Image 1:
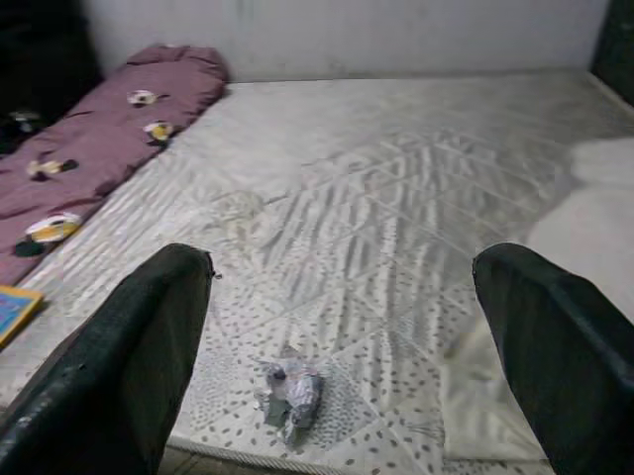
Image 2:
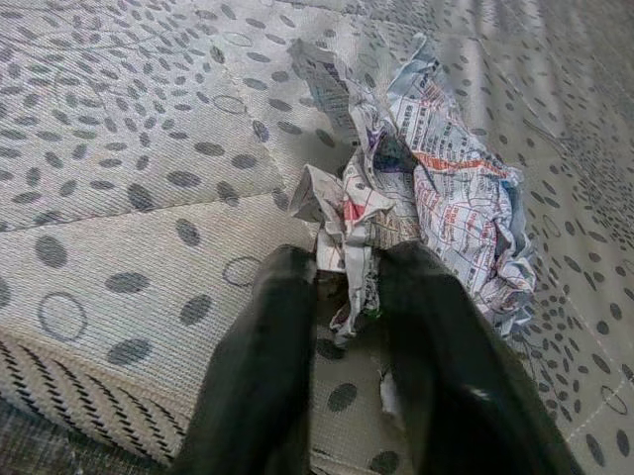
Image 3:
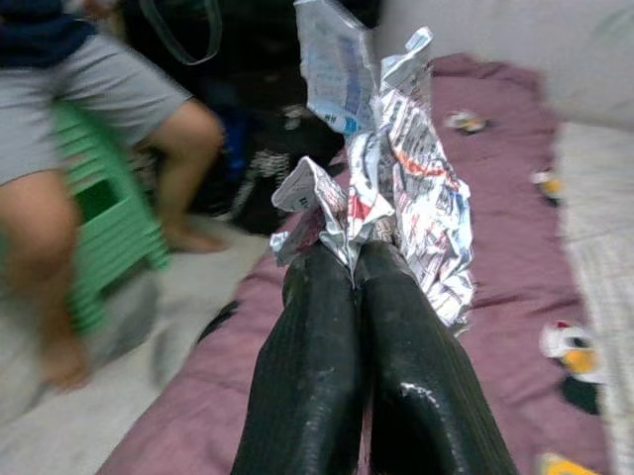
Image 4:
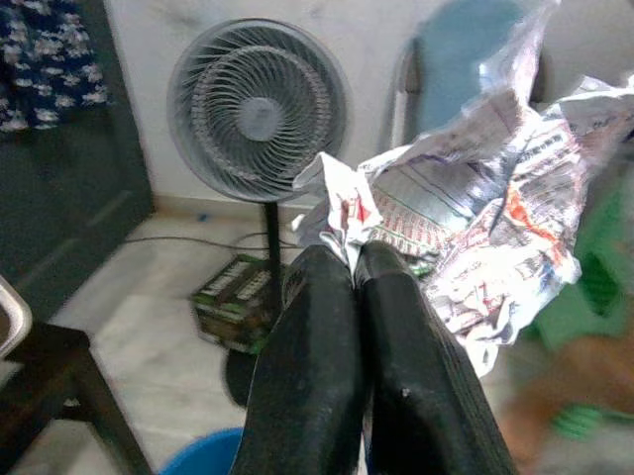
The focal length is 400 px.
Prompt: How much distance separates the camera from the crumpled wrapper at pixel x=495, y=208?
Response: 13.7 centimetres

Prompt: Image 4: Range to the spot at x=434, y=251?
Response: 13.1 centimetres

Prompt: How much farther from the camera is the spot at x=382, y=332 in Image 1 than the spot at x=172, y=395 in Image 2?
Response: 46.3 centimetres

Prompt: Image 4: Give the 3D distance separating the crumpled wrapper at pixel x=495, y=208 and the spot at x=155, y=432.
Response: 93.5 centimetres

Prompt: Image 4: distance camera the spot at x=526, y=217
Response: 13.7 centimetres

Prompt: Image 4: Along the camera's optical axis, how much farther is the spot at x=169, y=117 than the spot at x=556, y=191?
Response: 41.5 centimetres

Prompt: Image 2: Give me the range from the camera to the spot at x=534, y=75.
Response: 27.7 centimetres

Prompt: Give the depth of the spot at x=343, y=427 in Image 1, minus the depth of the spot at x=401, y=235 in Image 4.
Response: 31.8 centimetres

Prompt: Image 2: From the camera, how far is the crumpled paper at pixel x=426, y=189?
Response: 12.6 centimetres

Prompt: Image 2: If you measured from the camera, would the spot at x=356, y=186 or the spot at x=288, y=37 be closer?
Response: the spot at x=356, y=186

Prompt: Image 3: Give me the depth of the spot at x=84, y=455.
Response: 82.6 centimetres

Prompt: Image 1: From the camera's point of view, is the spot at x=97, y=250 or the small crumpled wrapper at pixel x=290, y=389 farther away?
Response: the spot at x=97, y=250

